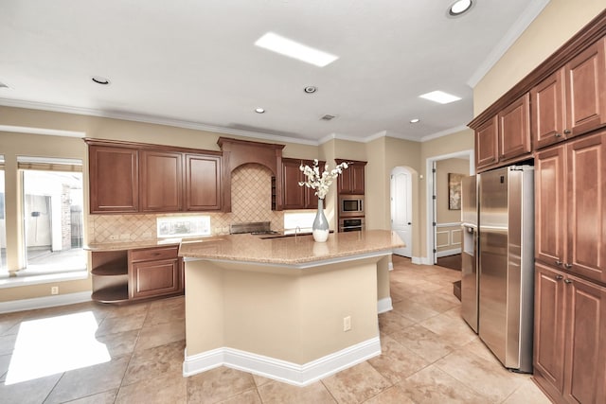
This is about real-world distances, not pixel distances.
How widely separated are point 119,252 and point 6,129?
2178 millimetres

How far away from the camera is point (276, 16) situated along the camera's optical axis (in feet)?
6.08

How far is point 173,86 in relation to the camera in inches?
114

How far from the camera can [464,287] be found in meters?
2.71

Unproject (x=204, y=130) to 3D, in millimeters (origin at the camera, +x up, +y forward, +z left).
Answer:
(1307, 4277, 1780)

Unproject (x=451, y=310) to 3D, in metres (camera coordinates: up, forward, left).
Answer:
(-1.41, 3.04, -1.92)

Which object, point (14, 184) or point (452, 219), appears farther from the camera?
point (452, 219)

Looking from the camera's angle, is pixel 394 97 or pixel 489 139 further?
pixel 394 97

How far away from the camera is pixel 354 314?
2111 mm

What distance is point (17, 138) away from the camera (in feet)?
10.8

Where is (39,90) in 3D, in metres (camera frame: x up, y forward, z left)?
(1.38, 2.90, 3.25)

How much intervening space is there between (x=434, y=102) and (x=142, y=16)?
3.59 meters

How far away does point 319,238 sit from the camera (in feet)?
7.74

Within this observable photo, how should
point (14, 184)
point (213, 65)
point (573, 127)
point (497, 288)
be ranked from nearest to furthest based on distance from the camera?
point (573, 127) < point (497, 288) < point (213, 65) < point (14, 184)

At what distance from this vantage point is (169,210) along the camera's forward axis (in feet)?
12.5

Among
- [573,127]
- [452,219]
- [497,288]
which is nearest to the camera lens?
[573,127]

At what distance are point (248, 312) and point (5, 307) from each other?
146 inches

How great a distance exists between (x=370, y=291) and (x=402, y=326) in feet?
2.96

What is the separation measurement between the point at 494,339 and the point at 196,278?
2.67m

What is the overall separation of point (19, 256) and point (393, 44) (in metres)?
5.49

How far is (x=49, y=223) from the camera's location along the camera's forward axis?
3.59 meters

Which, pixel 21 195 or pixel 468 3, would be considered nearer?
pixel 468 3

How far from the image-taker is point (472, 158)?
447 centimetres
